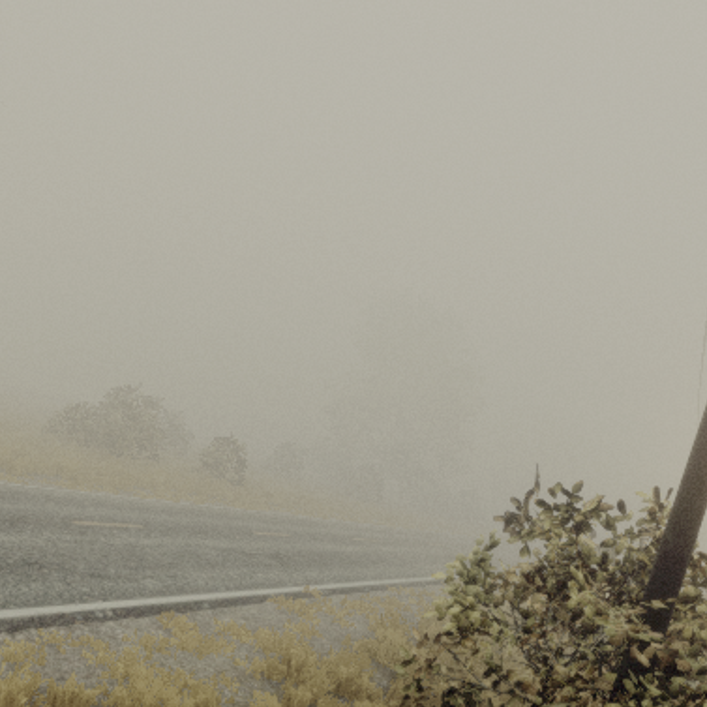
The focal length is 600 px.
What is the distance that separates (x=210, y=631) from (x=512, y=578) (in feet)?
15.3

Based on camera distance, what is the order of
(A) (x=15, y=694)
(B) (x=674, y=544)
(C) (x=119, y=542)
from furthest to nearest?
(C) (x=119, y=542) → (B) (x=674, y=544) → (A) (x=15, y=694)

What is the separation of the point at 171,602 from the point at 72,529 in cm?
327

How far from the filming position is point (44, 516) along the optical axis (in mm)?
10966

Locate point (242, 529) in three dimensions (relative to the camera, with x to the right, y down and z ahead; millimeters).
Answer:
(-3104, 5014, 16045)

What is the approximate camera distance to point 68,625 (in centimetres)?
684

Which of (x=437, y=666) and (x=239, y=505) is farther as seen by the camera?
(x=239, y=505)

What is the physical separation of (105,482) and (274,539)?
6.16 m

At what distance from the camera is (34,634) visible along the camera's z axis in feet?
20.8

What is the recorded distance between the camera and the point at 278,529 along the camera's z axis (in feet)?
59.0

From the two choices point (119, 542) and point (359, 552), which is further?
point (359, 552)

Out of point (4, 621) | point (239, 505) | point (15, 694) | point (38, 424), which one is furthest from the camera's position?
point (38, 424)

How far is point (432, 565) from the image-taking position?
812 inches

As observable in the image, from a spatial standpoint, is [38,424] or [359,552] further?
[38,424]

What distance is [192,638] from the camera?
24.6ft

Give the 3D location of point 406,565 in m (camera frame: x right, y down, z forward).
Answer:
(1.70, 7.03, 18.78)

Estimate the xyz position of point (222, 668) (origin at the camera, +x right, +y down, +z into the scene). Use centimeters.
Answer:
(-167, 403, 700)

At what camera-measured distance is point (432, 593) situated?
15.8m

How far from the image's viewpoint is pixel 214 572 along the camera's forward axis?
10.8m

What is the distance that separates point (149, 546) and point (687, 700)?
30.8ft

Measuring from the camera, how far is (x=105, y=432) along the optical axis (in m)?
26.5

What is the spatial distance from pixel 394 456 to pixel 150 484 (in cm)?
3210
